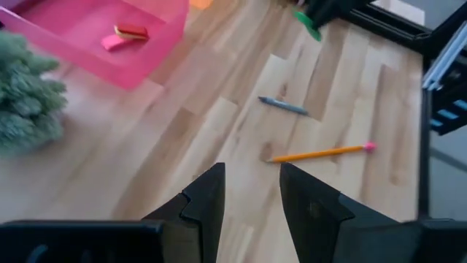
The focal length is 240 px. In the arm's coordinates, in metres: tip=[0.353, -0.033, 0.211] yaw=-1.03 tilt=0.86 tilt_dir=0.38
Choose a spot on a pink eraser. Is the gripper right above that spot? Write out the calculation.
Pink eraser: pixel (111, 42)
Where the gripper would land: (211, 229)
Error right in the image ≈ -0.185 m
Error up in the image ≈ 0.288 m
Image right, in the arm's axes = (cos(yaw), sin(yaw)) = (cos(-1.03), sin(-1.03)) = (0.515, -0.857)
Image up, in the arm's axes = (-sin(yaw), cos(yaw)) = (0.857, 0.515)
Move = error right × image right + error up × image up = -0.185 × (0.515, -0.857) + 0.288 × (0.857, 0.515) = (0.152, 0.307) m
Target = tip + move = (0.353, -0.033) + (0.152, 0.307) = (0.505, 0.274) m
Length of the move = √(0.152² + 0.307²) = 0.343 m
Lined up (within 0.02 m)? 0.343 ≥ 0.02, so no
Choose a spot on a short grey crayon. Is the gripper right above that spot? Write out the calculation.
Short grey crayon: pixel (282, 106)
Where the gripper would land: (211, 229)
Error right in the image ≈ 0.111 m
Error up in the image ≈ 0.198 m
Image right, in the arm's axes = (cos(yaw), sin(yaw)) = (cos(-1.03), sin(-1.03)) = (0.515, -0.857)
Image up, in the arm's axes = (-sin(yaw), cos(yaw)) = (0.857, 0.515)
Move = error right × image right + error up × image up = 0.111 × (0.515, -0.857) + 0.198 × (0.857, 0.515) = (0.227, 0.007) m
Target = tip + move = (0.353, -0.033) + (0.227, 0.007) = (0.580, -0.026) m
Length of the move = √(0.227² + 0.007²) = 0.227 m
Lined up (within 0.02 m)? 0.227 ≥ 0.02, so no
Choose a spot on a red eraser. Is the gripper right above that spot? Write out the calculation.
Red eraser: pixel (132, 32)
Where the gripper would land: (211, 229)
Error right in the image ≈ -0.152 m
Error up in the image ≈ 0.305 m
Image right, in the arm's axes = (cos(yaw), sin(yaw)) = (cos(-1.03), sin(-1.03)) = (0.515, -0.857)
Image up, in the arm's axes = (-sin(yaw), cos(yaw)) = (0.857, 0.515)
Move = error right × image right + error up × image up = -0.152 × (0.515, -0.857) + 0.305 × (0.857, 0.515) = (0.183, 0.287) m
Target = tip + move = (0.353, -0.033) + (0.183, 0.287) = (0.536, 0.254) m
Length of the move = √(0.183² + 0.287²) = 0.340 m
Lined up (within 0.02 m)? 0.340 ≥ 0.02, so no
